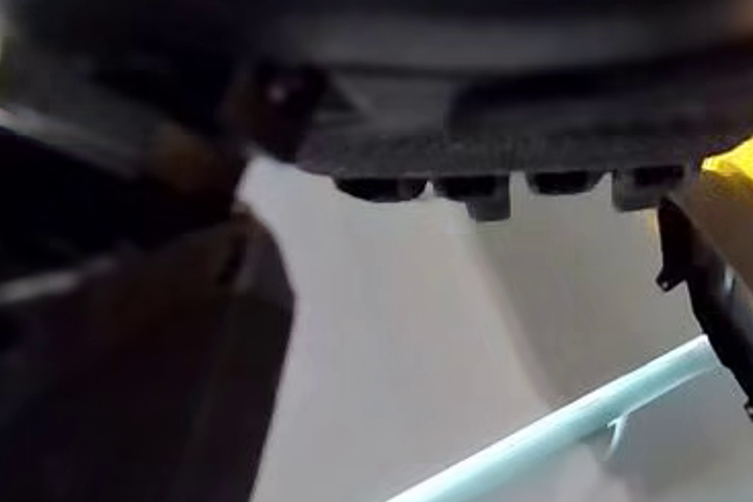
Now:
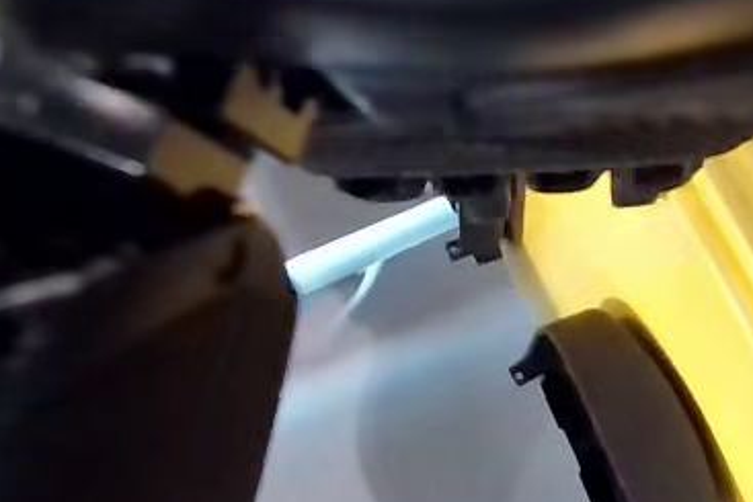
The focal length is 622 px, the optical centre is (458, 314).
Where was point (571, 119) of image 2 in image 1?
on the gripper
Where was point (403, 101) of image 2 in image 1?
on the gripper
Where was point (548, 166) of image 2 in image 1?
on the gripper
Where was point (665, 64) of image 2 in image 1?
on the gripper
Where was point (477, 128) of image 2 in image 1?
on the gripper
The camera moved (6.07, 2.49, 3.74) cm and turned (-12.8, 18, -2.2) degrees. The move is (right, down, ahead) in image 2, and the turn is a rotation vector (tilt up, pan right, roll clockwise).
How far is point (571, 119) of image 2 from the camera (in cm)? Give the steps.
In image 1: it moves with the camera, so can't triangulate
Depth ≈ 6.2 cm
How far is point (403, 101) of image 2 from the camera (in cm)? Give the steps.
In image 1: it moves with the camera, so can't triangulate
Depth ≈ 5.8 cm
